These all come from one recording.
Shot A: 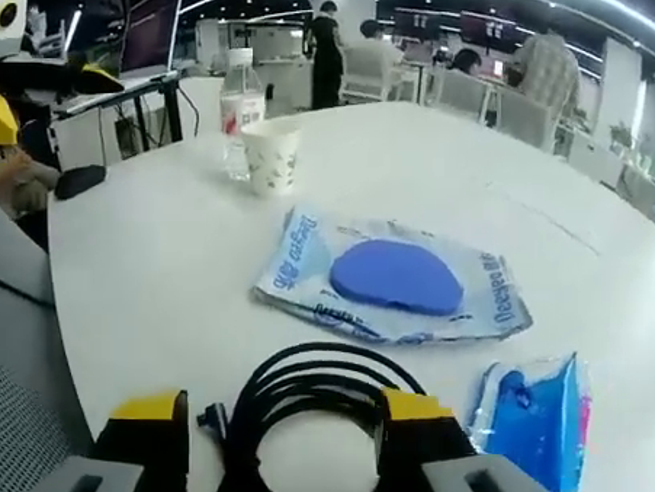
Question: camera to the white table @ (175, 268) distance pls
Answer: 25.0cm from the camera.

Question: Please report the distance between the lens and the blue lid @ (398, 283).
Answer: 24.1cm, roughly.

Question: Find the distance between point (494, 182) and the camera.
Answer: Around 48.2cm.

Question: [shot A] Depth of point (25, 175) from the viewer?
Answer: Roughly 84.6cm from the viewpoint.

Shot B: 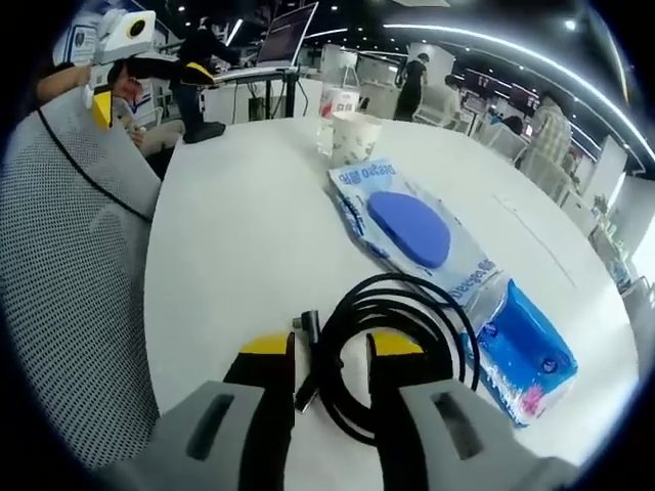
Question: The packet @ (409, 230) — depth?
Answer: About 21.1cm from the camera.

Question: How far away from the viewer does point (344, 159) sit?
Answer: Maybe 28.8cm.

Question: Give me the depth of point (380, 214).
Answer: It's 22.4cm away.

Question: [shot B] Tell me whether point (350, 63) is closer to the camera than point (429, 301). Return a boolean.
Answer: False

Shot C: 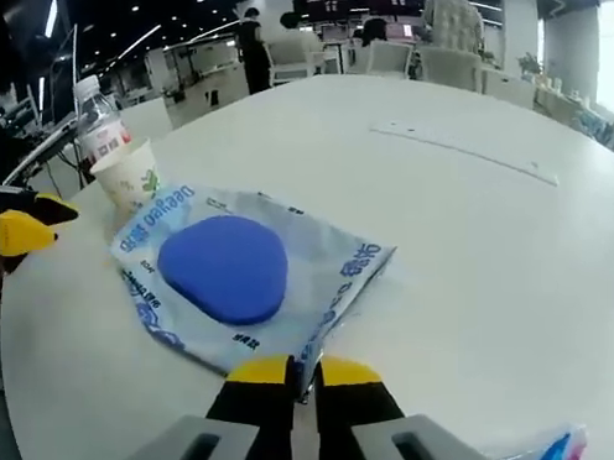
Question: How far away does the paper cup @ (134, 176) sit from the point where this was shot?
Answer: Maybe 20.4cm.

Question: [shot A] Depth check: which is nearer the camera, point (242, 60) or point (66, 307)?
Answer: The closer one is point (66, 307).

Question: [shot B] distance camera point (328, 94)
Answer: Approximately 27.2cm.

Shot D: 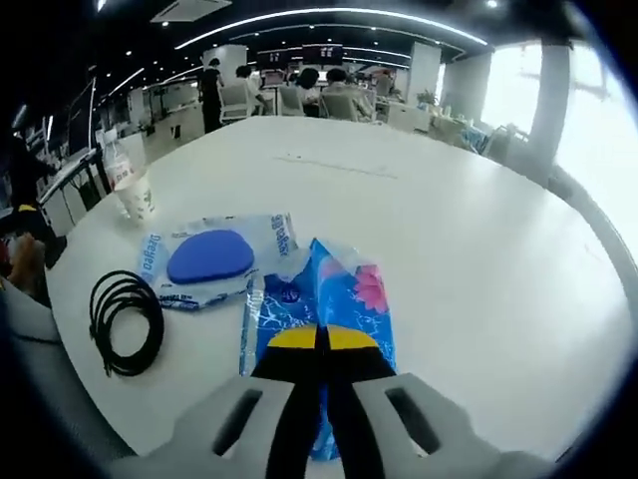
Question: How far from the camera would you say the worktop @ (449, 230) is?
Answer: It's roughly 29.8cm from the lens.

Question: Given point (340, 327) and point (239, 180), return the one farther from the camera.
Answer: It would be point (239, 180).

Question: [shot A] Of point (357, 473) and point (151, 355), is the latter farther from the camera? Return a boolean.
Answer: True

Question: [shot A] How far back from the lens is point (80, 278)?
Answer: About 22.4cm from the camera.

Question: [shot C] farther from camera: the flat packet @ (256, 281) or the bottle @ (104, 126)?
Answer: The bottle, by depth.

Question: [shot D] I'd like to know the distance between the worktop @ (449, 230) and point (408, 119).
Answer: Around 292.3cm.

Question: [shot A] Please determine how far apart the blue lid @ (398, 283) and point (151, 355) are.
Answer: Approximately 19.4cm.

